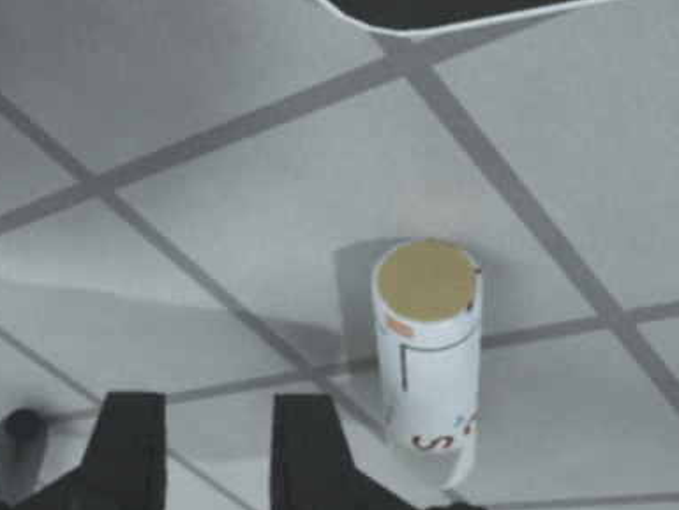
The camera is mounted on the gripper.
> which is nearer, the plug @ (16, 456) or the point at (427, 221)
point at (427, 221)
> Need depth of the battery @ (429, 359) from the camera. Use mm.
130
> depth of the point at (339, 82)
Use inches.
4.4
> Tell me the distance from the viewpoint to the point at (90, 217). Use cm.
14.4
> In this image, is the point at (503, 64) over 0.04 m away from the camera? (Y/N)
Y
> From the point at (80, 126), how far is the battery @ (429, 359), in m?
0.056
